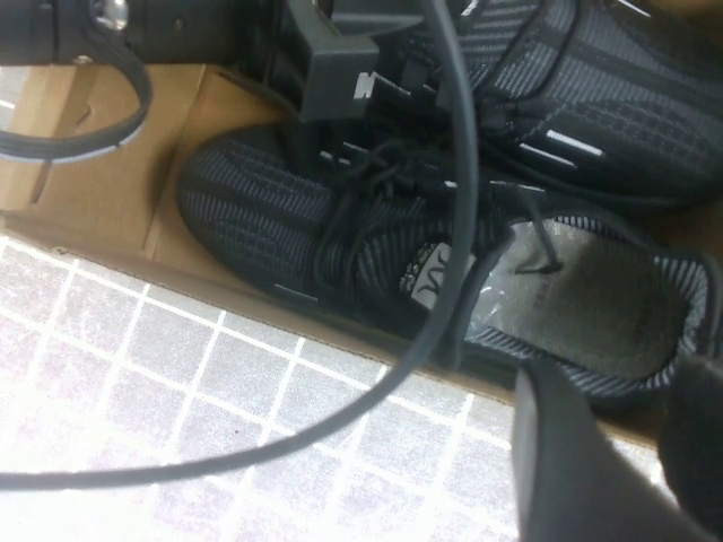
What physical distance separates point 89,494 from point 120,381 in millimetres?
65

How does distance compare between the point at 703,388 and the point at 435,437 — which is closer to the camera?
the point at 703,388

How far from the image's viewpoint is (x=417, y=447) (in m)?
0.361

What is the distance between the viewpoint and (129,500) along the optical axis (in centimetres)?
38.5

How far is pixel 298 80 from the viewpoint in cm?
18.9

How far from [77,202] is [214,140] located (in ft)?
0.230

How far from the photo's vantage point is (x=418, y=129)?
317 mm

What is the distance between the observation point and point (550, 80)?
0.991 feet

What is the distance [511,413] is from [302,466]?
0.379ft

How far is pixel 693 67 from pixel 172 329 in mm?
296

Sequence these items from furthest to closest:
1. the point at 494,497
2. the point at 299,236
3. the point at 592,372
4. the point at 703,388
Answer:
the point at 494,497
the point at 299,236
the point at 592,372
the point at 703,388

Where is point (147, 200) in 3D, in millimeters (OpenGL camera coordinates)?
(-110, 42, -365)

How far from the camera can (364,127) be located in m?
0.316

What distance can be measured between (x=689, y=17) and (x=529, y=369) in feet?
1.009

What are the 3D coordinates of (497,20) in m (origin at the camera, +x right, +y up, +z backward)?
(0.062, 0.111, -0.294)

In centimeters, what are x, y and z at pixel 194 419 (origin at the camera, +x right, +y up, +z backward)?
(-8.9, -7.9, -38.4)

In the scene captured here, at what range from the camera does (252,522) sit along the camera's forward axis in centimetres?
37.2

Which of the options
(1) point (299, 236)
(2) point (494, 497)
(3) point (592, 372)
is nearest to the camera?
(3) point (592, 372)

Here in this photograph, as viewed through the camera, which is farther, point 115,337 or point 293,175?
point 115,337

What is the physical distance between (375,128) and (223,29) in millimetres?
121

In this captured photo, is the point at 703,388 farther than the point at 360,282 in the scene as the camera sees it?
No

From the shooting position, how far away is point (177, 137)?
380 millimetres

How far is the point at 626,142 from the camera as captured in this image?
309mm
